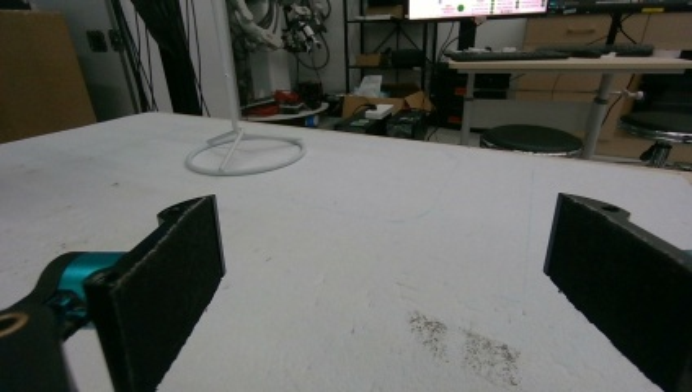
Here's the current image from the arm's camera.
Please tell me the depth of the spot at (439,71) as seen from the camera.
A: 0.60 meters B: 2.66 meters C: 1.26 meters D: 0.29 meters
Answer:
B
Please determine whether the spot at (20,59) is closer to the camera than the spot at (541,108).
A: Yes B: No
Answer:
A
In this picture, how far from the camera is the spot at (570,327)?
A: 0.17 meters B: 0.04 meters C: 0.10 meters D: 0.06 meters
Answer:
A
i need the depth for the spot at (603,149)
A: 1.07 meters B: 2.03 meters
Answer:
B
